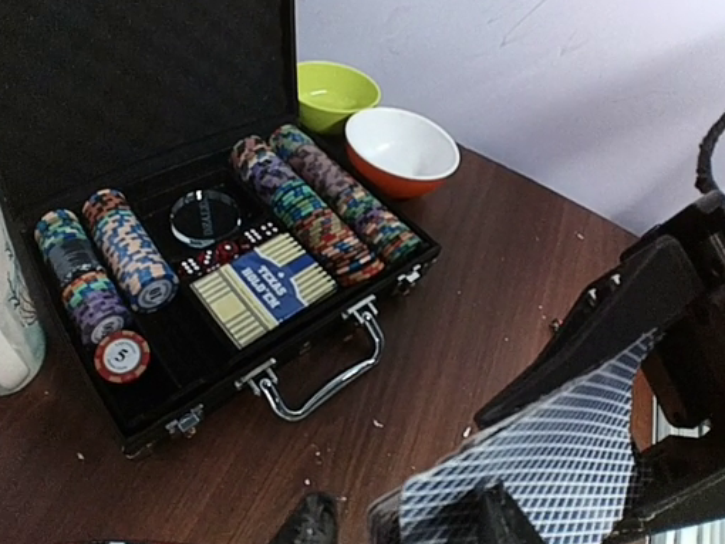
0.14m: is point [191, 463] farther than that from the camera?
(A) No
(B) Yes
(B)
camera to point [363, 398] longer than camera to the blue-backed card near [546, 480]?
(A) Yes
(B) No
(A)
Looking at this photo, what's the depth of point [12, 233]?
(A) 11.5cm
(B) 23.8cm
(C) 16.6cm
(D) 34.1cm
(D)
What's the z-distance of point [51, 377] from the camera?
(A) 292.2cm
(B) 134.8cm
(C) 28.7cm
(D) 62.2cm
(C)
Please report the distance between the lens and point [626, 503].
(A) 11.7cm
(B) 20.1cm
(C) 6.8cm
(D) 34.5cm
(A)
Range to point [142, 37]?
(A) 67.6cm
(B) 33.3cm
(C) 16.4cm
(B)
